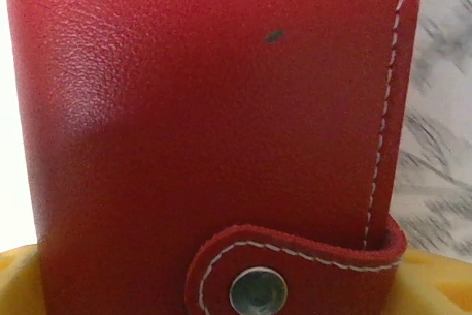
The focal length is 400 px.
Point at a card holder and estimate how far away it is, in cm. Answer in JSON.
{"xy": [205, 159], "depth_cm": 6.5}
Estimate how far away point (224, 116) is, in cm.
6.3
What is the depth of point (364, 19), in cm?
6.0
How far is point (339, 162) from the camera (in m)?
0.065
